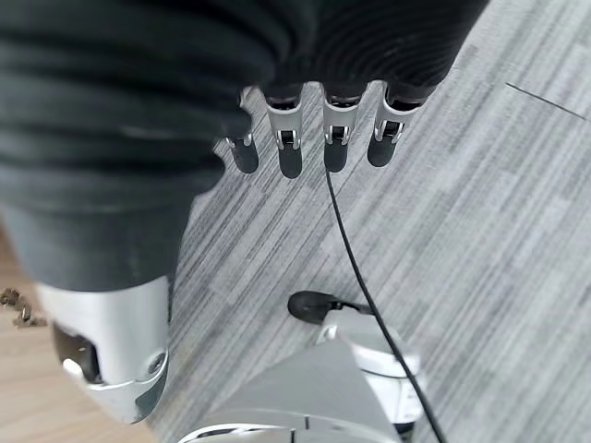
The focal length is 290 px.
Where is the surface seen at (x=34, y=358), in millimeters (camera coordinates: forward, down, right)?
(522, 219, -438)

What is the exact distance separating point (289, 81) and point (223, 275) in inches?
24.47

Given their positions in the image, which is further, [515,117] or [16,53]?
[515,117]

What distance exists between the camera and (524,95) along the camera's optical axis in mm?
582

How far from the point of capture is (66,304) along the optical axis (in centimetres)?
6.3

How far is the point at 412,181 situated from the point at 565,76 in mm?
356

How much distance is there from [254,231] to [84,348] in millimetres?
602

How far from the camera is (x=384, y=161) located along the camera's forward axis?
17.8cm

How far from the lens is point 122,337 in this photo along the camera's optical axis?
0.075 metres

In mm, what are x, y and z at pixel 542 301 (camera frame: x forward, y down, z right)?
(519, 117, 466)

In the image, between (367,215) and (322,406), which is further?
(367,215)

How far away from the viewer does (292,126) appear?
152 mm

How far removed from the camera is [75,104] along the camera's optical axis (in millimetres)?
44

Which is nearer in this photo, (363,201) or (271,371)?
(271,371)

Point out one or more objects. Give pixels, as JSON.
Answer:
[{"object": "grey carpet", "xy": [461, 258]}]

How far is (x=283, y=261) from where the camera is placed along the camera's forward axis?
646 mm

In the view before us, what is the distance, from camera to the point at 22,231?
0.052 m

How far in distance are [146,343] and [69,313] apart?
2.3 cm
